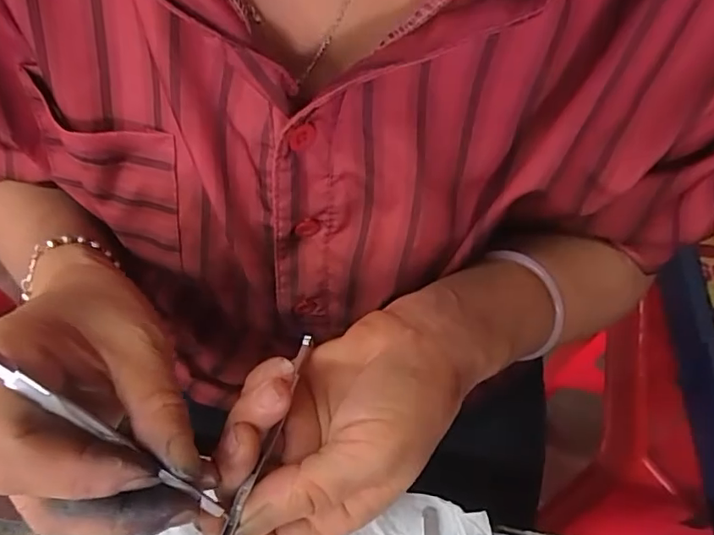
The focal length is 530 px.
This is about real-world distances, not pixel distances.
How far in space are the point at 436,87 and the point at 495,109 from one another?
28 millimetres

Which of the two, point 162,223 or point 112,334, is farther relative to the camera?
point 162,223

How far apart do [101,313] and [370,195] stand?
0.129 metres

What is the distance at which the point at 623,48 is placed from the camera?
0.672 feet

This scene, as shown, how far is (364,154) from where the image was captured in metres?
0.245

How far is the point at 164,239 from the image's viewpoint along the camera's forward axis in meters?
0.281

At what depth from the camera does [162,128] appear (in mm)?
250

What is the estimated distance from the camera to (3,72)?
24.4cm

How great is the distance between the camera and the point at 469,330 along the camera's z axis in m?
0.239

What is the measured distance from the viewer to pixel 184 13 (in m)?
0.198

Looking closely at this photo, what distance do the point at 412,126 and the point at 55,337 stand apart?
16.2 centimetres

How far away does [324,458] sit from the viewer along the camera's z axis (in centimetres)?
18.9

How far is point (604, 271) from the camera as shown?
0.320 metres

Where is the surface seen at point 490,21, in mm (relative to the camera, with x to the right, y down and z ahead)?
(41, -75, 185)

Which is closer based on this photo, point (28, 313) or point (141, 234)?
point (28, 313)

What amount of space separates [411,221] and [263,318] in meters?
0.120

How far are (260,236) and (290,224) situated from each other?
0.085ft

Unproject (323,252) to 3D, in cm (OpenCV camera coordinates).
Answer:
(-1.8, -0.6, 27.7)

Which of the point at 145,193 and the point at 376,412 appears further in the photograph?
the point at 145,193

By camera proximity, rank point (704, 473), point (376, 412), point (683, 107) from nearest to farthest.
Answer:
point (376, 412) < point (683, 107) < point (704, 473)

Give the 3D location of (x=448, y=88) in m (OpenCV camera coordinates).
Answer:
(0.037, -0.072, 0.239)

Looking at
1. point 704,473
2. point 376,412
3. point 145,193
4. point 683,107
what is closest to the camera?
point 376,412

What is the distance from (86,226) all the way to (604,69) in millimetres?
266
